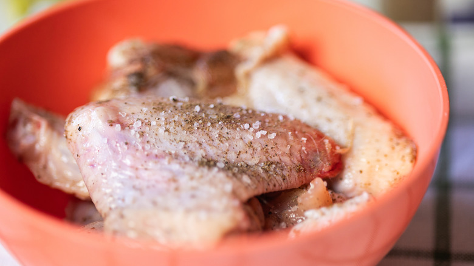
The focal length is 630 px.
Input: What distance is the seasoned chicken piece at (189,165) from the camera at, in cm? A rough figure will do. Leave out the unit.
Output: 22
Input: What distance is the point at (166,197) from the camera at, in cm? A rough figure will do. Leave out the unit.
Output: 21
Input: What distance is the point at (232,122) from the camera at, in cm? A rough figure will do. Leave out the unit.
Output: 24
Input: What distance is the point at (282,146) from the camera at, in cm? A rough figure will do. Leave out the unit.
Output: 24
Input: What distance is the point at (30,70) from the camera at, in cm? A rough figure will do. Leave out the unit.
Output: 30
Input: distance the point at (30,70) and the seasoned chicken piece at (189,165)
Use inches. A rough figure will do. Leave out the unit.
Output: 5
